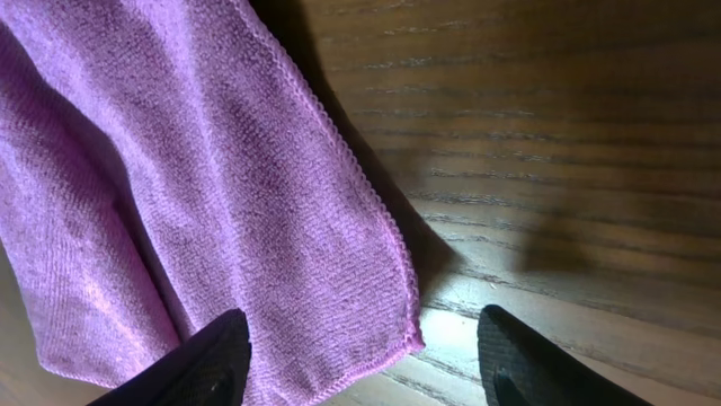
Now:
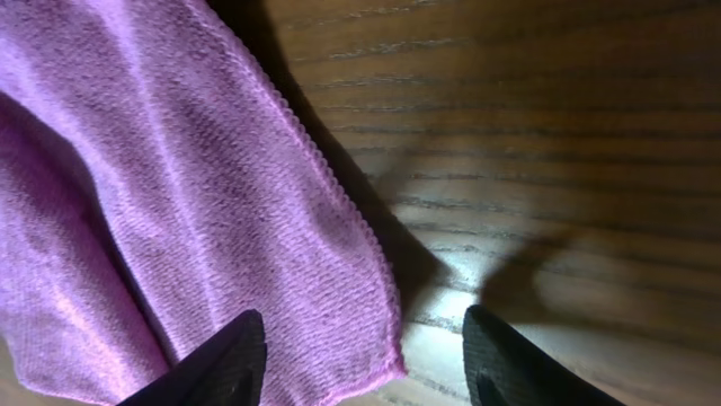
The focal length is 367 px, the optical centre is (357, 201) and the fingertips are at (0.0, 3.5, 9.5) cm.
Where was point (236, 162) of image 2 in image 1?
[271, 158]
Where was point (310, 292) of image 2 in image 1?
[332, 279]
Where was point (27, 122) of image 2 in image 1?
[70, 116]
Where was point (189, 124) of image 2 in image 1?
[235, 122]
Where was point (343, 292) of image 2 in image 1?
[362, 279]
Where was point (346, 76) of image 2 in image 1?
[377, 84]
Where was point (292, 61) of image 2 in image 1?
[329, 70]
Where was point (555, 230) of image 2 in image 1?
[559, 223]
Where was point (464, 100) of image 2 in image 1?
[481, 110]
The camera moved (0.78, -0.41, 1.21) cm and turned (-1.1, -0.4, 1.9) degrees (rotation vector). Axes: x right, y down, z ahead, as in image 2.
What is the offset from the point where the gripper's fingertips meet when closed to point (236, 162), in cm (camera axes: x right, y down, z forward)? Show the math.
Same point in image 1: (271, 158)
Lens distortion: small
Without the rotation = (271, 158) rotated by (1.1, 0.4, -1.9) degrees = (272, 154)
Shift in x = 272 - 236 = 36 px
Pixels from centre = 272 - 357 = -85 px
Depth = (focal length * move right - pixels from centre * move ahead) / shift = (367 * 0.78 - (-85) * 1.21) / 36 = (286.26 - (-102.85)) / 36 = 389.11 / 36 = 10.8 cm
Right of the camera = (x - centre x) * depth / focal length = (236 - 357) * 10.8 / 367 = -3.6 cm
Down from the camera = (y - centre y) * depth / focal length = (162 - 201) * 10.8 / 367 = -1.1 cm
Offset = (right, down, depth) - fingertips = (-3.6, -1.1, 10.8) - (0.0, 3.5, 9.5) = (-3.6, -4.6, 1.3) cm
Would closing now pinch that exact spot? no
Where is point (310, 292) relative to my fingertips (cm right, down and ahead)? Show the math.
Same point in image 1: (332, 279)
Lens distortion: small
Without the rotation = (332, 279) rotated by (1.1, 0.4, -1.9) degrees = (337, 272)
Shift in x = 337 - 310 = 27 px
Pixels from centre = 337 - 357 = -20 px
Depth = (focal length * move right - pixels from centre * move ahead) / shift = (367 * 0.78 - (-20) * 1.21) / 27 = (286.26 - (-24.2)) / 27 = 310.46 / 27 = 11.5 cm
Right of the camera = (x - centre x) * depth / focal length = (310 - 357) * 11.5 / 367 = -1.5 cm
Down from the camera = (y - centre y) * depth / focal length = (292 - 201) * 11.5 / 367 = 2.9 cm
Offset = (right, down, depth) - fingertips = (-1.5, 2.9, 11.5) - (0.0, 3.5, 9.5) = (-1.5, -0.6, 2.0) cm
Would closing now pinch that exact spot? no
